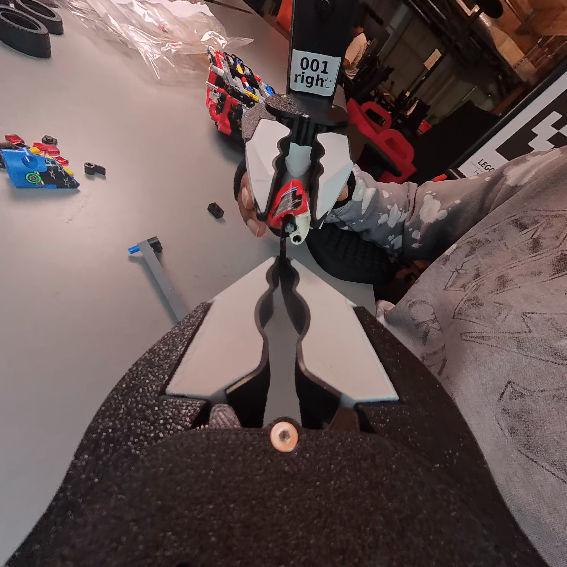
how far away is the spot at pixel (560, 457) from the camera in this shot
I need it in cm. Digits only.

14.6

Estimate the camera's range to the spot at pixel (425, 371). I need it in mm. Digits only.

70

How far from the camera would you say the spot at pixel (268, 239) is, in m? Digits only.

0.300

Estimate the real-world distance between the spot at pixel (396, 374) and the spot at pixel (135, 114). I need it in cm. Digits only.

39.8

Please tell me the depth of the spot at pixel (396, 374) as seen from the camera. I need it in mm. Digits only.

69

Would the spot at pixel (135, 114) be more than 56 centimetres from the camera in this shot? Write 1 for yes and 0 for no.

0

